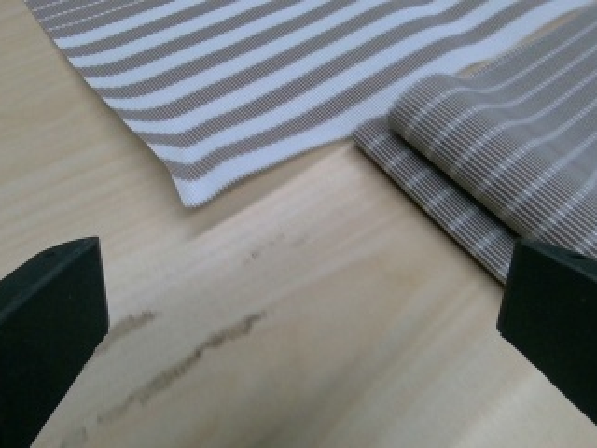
The depth at the surface at (x=273, y=202) is 18 cm.
The depth at the surface at (x=319, y=294) is 16 cm.
The depth at the surface at (x=381, y=376) is 15 cm.
